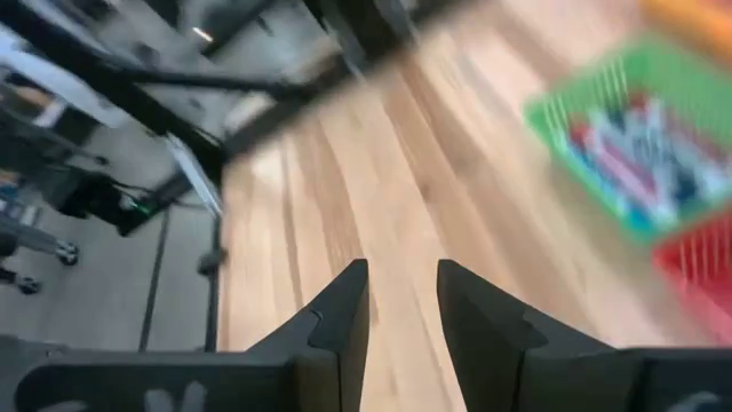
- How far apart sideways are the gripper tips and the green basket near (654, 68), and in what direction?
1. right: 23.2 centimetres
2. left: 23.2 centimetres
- 1
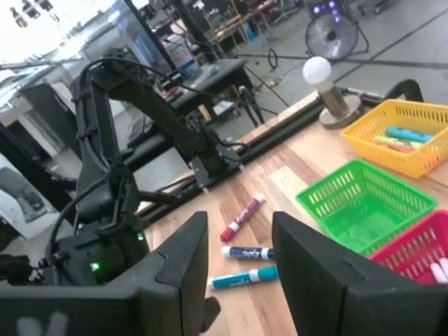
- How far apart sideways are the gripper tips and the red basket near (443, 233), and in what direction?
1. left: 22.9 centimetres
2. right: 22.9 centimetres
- 2
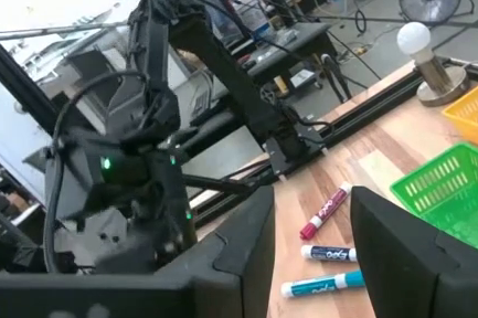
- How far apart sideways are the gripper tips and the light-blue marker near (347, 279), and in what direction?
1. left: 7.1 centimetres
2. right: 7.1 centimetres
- 2
